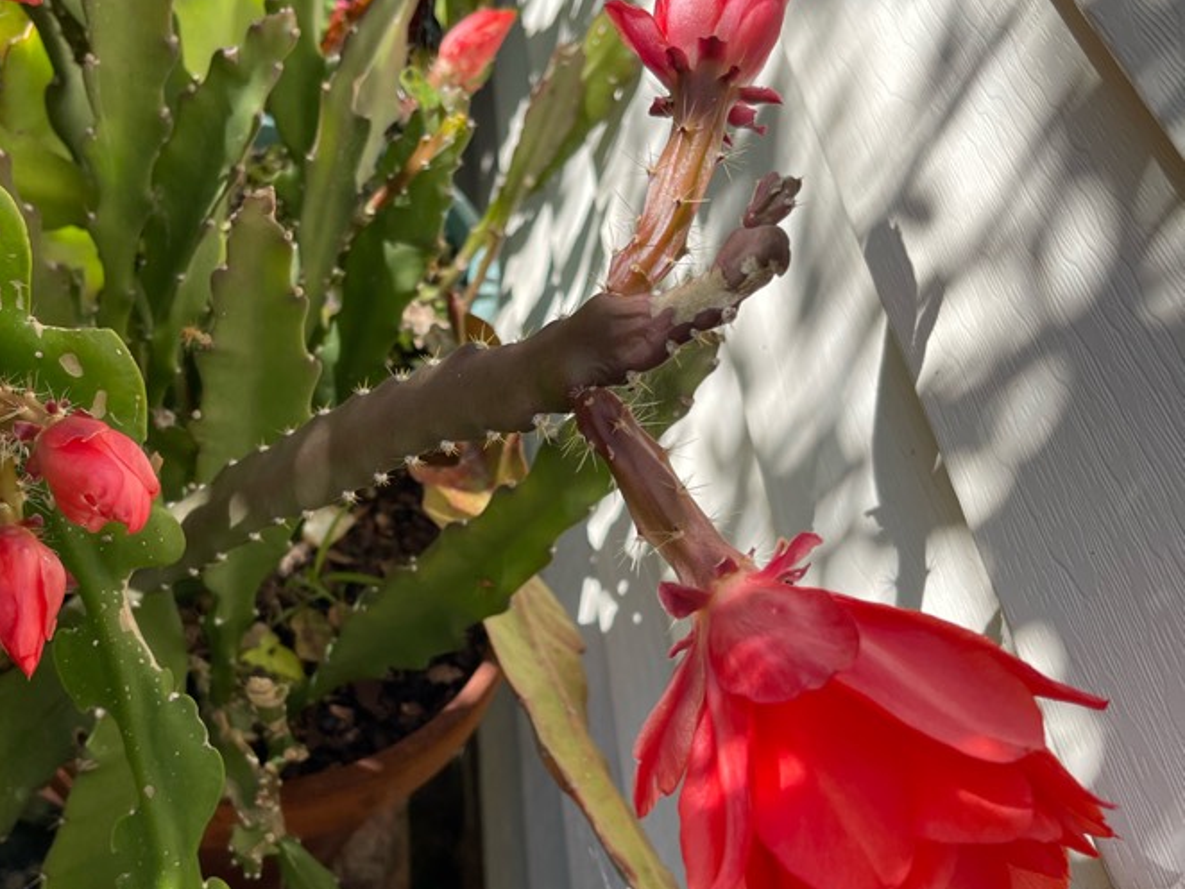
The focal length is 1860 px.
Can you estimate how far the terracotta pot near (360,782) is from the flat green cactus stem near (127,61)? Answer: roughly 31.9 cm
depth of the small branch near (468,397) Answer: roughly 50.0 cm
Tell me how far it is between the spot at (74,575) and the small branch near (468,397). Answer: roughly 15.0 cm
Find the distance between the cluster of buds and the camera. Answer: roughly 56.3 cm
